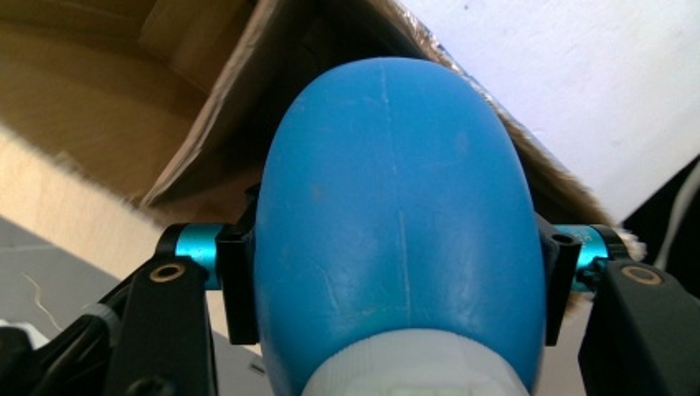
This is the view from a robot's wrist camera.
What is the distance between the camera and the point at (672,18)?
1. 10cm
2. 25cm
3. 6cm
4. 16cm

2.

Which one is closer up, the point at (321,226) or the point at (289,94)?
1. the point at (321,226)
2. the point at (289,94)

1.

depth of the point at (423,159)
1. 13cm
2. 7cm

2.

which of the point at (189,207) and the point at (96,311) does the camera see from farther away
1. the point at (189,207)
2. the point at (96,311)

1.

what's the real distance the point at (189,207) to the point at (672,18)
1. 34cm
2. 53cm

1.

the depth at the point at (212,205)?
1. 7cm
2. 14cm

2.

